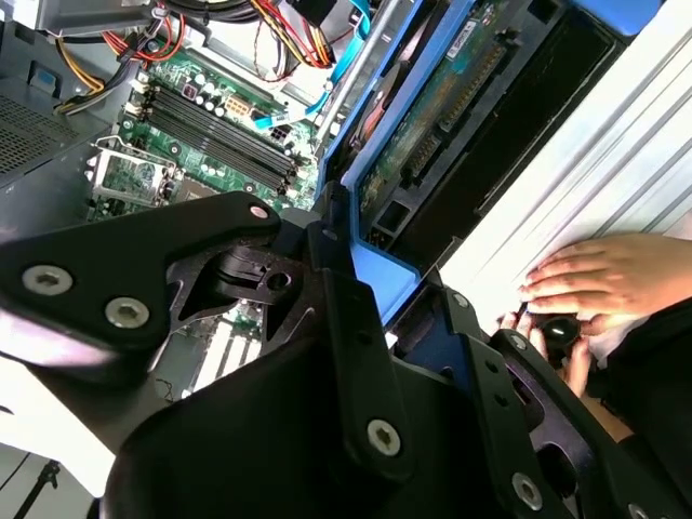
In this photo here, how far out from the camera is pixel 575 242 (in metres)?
0.453

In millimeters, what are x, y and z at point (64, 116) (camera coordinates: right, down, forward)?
(-239, -120, 360)

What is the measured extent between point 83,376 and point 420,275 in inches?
3.67

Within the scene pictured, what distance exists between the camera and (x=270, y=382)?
0.073m

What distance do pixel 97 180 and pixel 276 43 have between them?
0.649 feet

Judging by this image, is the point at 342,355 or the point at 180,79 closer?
the point at 342,355

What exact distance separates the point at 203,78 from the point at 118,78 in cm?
7.0

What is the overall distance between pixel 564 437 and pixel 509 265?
0.399m

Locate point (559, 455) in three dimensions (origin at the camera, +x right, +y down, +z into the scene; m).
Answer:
(0.048, 0.045, 0.095)

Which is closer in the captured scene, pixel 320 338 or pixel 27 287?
pixel 27 287

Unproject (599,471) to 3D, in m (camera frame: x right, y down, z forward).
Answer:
(0.051, 0.043, 0.084)

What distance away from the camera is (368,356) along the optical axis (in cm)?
7.8

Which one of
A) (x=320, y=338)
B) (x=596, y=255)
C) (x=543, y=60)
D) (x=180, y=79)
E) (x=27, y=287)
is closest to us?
(x=27, y=287)

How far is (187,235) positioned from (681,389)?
732 millimetres

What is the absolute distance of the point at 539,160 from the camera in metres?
0.408

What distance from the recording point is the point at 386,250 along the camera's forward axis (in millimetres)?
140

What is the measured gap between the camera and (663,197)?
0.424 metres

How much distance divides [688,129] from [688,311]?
1.294 ft

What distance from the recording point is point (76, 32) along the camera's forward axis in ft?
0.770

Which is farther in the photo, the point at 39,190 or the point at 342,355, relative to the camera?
the point at 39,190

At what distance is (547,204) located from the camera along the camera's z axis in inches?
16.98

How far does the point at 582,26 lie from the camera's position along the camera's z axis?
10.0cm

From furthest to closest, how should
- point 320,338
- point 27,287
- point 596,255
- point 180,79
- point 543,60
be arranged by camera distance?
point 596,255 > point 180,79 > point 543,60 > point 320,338 > point 27,287
